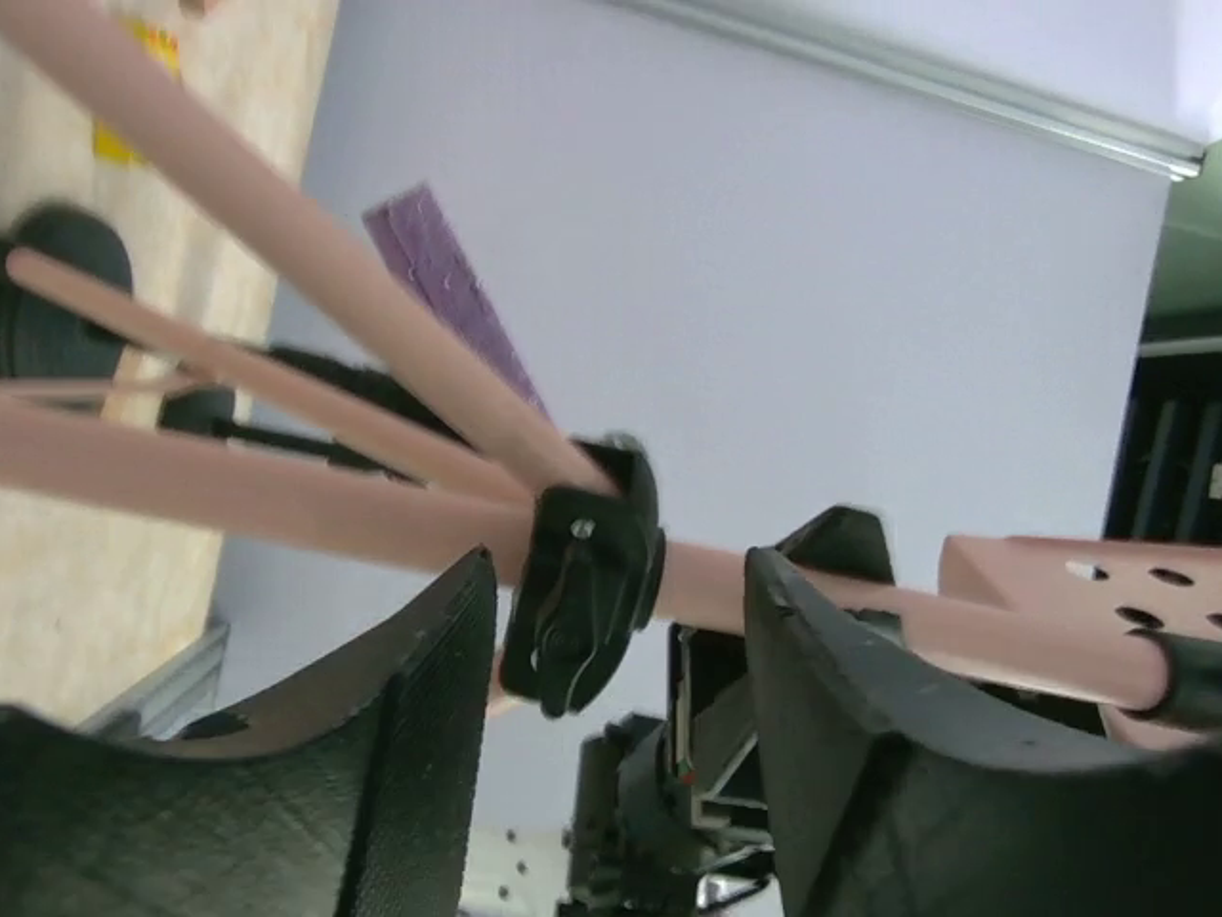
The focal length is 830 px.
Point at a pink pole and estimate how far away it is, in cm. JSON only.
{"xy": [86, 56], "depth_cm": 12.9}
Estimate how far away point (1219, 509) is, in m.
2.054
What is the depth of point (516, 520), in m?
0.180
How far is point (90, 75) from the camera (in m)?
0.130
